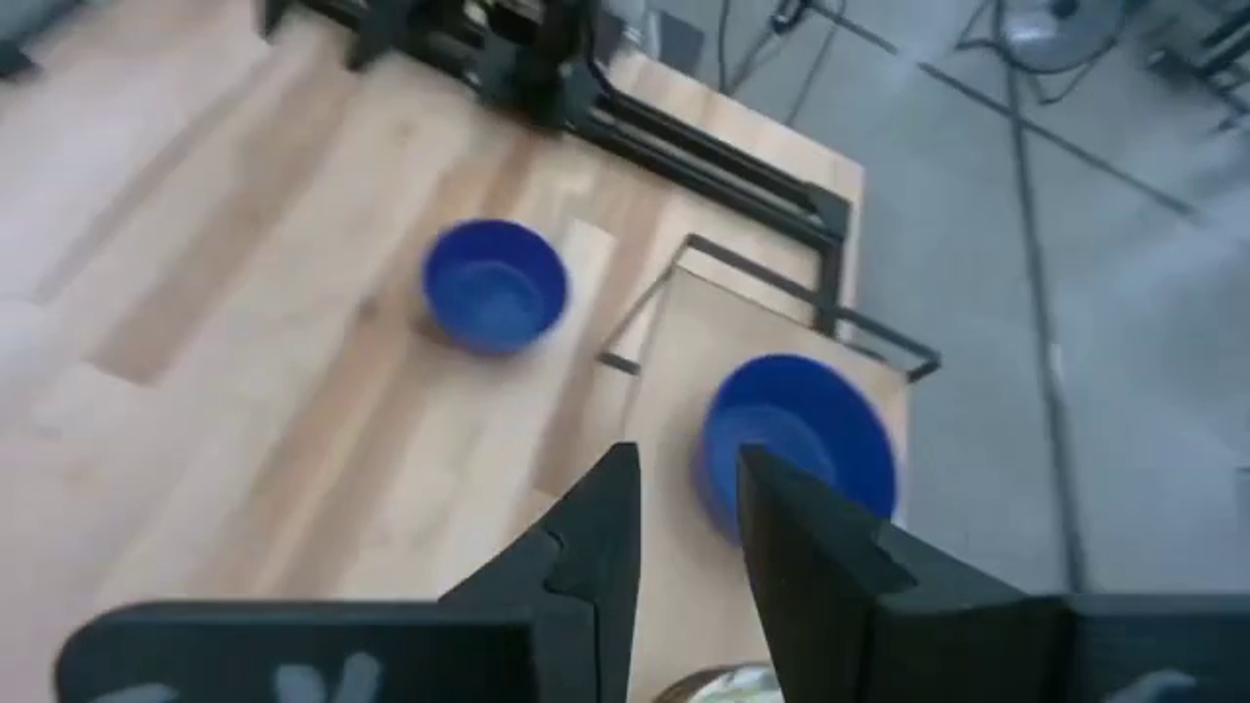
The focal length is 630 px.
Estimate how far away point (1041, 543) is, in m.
1.69
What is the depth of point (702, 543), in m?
0.36
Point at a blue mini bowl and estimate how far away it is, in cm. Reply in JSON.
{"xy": [493, 274], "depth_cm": 56.4}
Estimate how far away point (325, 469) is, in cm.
44.5
